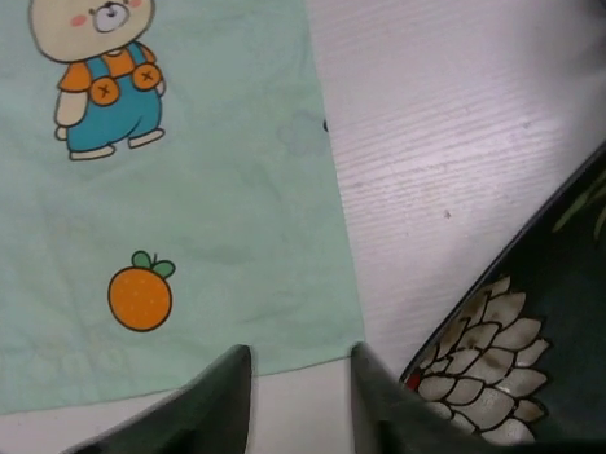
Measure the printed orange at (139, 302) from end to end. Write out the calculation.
Actual span ~ 4.1 cm
Opposite edges: (137, 330), (143, 251)
Span in the image = sqrt((143 - 137)**2 + (330 - 251)**2) = 79 px
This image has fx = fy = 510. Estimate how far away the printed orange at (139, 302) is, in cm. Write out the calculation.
Distance = focal length * actual span / span in the image = 510 * 4.1 / 79 = 26.5 cm
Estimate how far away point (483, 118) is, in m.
0.24
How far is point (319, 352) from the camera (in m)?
0.25
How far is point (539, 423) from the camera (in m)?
0.23
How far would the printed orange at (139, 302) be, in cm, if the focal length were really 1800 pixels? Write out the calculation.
Distance = focal length * actual span / span in the image = 1800 * 4.1 / 79 = 93.4 cm
